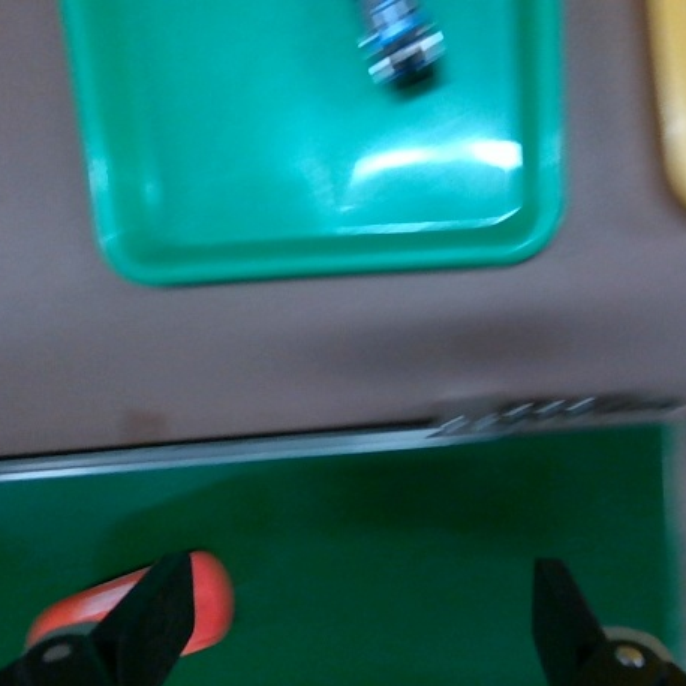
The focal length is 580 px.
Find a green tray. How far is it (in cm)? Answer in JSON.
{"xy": [222, 167], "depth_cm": 32.8}
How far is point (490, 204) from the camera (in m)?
0.314
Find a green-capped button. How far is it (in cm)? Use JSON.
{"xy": [399, 38], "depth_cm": 27.2}
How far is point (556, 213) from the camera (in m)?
0.294
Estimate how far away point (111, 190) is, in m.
0.320
